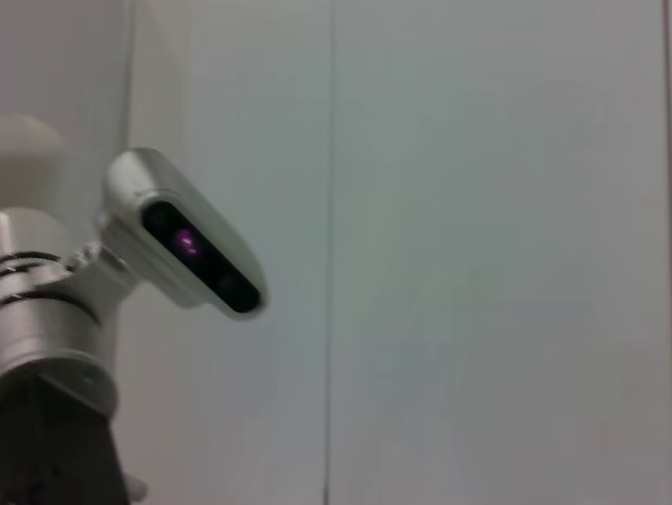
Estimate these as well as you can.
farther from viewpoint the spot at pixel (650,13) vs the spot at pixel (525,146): The spot at pixel (525,146).
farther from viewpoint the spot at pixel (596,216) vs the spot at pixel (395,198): The spot at pixel (395,198).
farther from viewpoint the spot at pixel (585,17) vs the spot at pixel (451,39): The spot at pixel (451,39).
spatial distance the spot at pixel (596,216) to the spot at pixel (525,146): 0.082 meters.
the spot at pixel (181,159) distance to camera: 1.044 meters.
